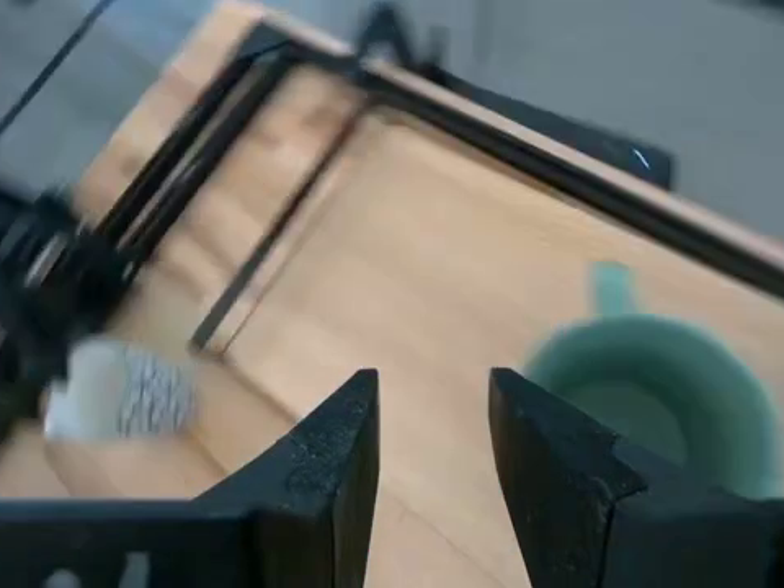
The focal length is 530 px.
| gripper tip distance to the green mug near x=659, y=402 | 20.2 centimeters |
